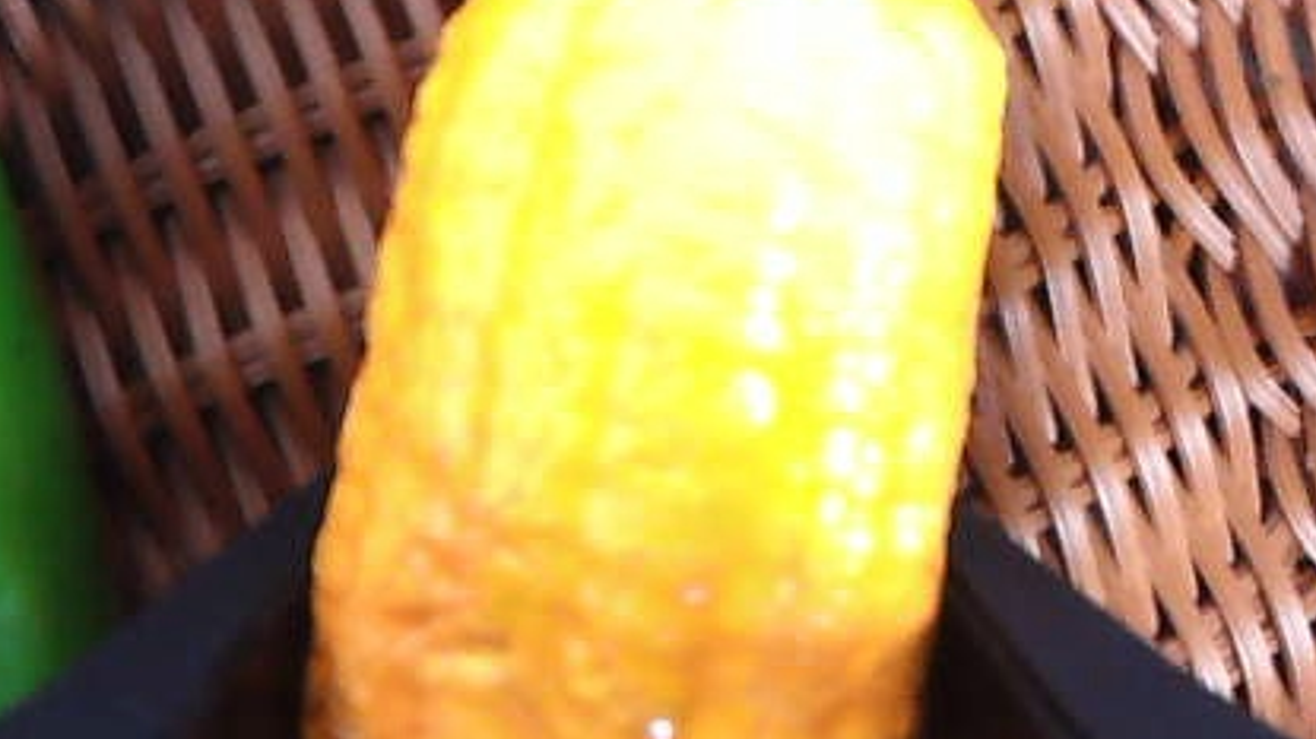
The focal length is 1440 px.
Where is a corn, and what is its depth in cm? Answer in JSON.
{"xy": [658, 448], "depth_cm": 8.6}
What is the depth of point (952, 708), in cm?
9.9
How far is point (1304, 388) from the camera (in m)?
0.138
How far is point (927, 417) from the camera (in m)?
0.092
